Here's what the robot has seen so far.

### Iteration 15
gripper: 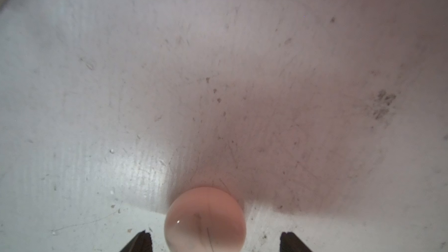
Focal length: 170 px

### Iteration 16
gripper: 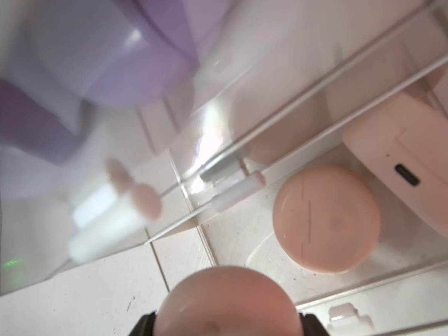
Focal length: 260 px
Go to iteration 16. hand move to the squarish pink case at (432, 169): Right 6 cm, up 5 cm, forward 2 cm.
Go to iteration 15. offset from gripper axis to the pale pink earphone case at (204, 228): Left 1 cm, up 1 cm.
